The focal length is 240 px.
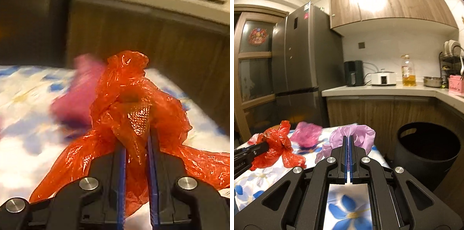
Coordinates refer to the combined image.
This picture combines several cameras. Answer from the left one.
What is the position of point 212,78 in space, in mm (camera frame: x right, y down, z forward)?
(380, -136, 879)

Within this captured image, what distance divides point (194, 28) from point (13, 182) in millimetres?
785

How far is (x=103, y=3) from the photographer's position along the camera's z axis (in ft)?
2.735

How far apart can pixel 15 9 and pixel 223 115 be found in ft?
3.084

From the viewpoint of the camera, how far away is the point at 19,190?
23.9 centimetres

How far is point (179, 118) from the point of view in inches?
5.07

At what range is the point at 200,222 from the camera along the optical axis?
2.37 inches

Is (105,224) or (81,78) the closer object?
(105,224)

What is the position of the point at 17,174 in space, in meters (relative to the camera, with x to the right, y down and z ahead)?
(-0.112, 0.071, 0.256)

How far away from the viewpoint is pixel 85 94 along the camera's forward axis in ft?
0.901

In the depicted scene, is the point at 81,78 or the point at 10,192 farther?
the point at 81,78

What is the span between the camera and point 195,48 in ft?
2.742

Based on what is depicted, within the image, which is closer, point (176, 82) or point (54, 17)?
point (54, 17)

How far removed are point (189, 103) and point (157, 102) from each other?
1.317 feet

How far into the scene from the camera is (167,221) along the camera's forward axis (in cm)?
6.6

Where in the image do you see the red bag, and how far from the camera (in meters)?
[135, 97], 0.127 meters

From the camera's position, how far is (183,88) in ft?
3.058

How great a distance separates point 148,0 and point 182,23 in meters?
0.149
